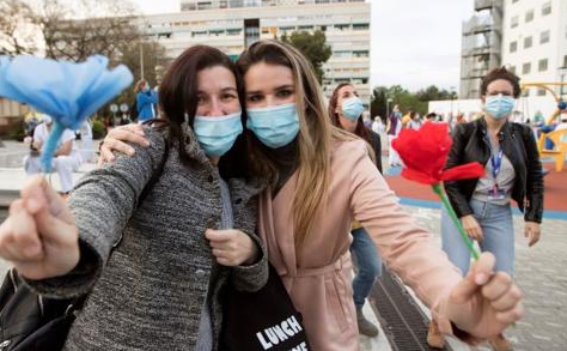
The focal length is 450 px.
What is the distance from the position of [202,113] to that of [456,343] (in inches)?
127

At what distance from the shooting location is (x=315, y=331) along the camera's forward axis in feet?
5.34

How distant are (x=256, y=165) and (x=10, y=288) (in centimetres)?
91

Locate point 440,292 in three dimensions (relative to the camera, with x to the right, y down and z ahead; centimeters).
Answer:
(39, 29, 113)

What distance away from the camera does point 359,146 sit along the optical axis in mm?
1658

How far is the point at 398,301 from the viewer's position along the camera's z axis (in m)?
4.57

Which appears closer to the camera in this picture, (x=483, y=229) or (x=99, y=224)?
(x=99, y=224)

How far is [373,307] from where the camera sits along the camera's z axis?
4.39m

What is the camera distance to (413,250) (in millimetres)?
1283

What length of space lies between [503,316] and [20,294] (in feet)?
4.34

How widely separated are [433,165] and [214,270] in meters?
0.78

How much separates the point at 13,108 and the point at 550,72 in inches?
1994

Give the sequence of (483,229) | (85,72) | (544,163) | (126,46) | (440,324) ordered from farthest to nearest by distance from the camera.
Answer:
(126,46), (544,163), (483,229), (440,324), (85,72)

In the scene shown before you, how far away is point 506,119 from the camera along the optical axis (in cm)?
335

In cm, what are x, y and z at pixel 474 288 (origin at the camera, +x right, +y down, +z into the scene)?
(40, 23, 95)

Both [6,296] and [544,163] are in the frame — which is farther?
[544,163]

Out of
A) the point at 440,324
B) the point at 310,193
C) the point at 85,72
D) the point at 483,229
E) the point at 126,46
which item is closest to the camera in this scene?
the point at 85,72

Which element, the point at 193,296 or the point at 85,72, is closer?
the point at 85,72

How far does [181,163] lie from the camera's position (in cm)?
131

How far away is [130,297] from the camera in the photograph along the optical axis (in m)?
1.20

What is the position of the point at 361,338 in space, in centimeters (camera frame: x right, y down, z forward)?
(65, 136, 373)

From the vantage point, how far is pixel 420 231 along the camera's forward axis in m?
1.34

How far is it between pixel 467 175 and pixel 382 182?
275 millimetres
